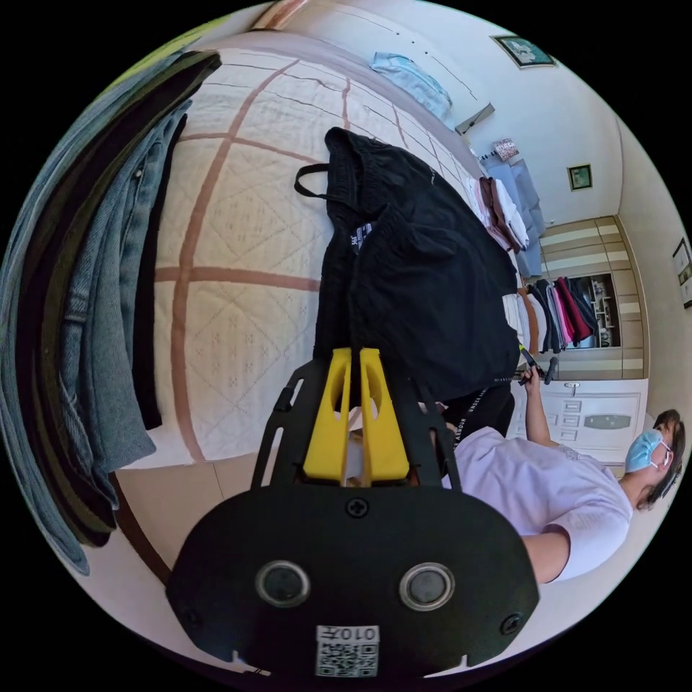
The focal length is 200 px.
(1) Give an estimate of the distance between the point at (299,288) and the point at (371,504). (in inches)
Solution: Approximately 6.7 in.
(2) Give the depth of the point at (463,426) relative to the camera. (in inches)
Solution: Approximately 21.2 in.
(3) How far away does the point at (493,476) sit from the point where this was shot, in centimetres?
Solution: Approximately 35.1 cm.
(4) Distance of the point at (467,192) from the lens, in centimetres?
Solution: Approximately 53.9 cm.
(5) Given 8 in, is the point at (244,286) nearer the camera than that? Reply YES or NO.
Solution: YES.
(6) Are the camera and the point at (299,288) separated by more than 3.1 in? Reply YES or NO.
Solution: YES.
